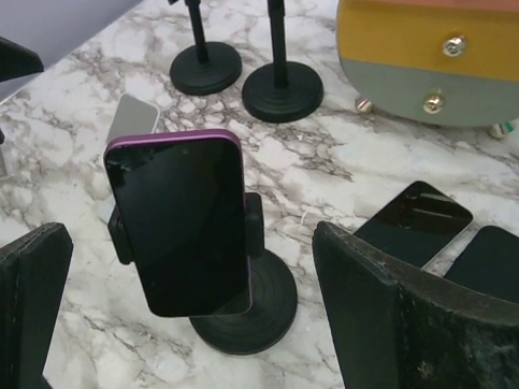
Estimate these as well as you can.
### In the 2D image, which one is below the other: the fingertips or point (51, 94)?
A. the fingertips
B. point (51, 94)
A. the fingertips

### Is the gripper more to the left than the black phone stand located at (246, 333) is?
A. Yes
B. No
A. Yes

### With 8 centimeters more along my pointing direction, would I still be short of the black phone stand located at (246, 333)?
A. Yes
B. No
B. No

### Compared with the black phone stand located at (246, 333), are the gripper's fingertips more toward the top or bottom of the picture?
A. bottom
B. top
B. top

